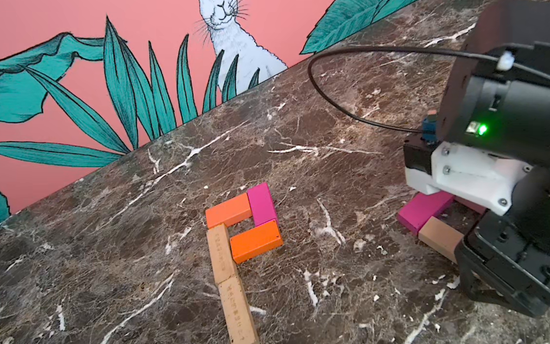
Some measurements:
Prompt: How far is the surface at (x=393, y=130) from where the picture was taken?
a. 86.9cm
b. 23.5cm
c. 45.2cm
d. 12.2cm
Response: c.

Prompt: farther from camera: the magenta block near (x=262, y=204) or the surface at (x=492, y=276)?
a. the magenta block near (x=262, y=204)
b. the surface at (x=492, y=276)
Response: a.

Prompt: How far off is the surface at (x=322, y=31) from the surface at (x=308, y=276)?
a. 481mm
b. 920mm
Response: a.

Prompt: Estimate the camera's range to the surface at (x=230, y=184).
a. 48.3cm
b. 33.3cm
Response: a.

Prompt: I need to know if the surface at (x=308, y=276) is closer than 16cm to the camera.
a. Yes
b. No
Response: b.

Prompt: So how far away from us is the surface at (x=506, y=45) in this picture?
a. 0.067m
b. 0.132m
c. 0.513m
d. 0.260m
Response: b.

